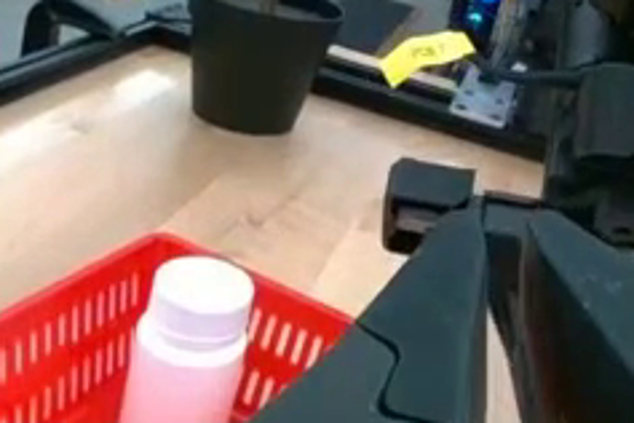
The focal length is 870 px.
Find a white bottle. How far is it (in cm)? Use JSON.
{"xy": [191, 330], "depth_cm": 29.8}
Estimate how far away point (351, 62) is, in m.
0.860
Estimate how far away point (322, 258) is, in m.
0.513
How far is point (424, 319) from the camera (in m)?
0.075
